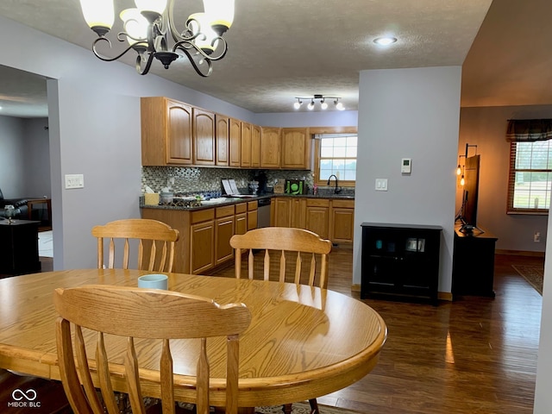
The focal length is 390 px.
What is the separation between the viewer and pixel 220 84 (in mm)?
4793

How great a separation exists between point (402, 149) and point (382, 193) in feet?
1.59

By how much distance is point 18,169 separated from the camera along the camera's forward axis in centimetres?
855

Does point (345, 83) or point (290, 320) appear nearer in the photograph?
point (290, 320)

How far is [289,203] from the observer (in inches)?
262

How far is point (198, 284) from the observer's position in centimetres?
176

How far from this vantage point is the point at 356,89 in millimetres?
4922

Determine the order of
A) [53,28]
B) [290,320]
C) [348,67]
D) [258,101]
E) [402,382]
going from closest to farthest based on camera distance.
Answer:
[290,320] < [402,382] < [53,28] < [348,67] < [258,101]

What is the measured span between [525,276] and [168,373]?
530 cm

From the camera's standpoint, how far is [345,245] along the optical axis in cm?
648

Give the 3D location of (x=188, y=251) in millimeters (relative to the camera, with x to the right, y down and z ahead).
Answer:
(-910, 462, 4062)

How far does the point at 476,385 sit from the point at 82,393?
2.21m

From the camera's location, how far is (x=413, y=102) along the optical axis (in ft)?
12.7

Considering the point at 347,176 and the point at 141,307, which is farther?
the point at 347,176

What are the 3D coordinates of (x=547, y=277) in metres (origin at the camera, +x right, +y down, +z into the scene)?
(1.10, 0.29, 1.59)

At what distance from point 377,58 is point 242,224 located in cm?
284

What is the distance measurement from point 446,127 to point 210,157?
9.11 ft

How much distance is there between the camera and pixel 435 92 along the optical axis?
12.5 feet

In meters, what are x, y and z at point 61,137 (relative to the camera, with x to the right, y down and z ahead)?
(-1.75, -0.57, 3.20)

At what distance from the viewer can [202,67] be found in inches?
158

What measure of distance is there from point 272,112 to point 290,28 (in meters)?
4.35

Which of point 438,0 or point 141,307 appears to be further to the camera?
point 438,0

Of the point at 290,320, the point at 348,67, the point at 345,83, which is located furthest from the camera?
the point at 345,83
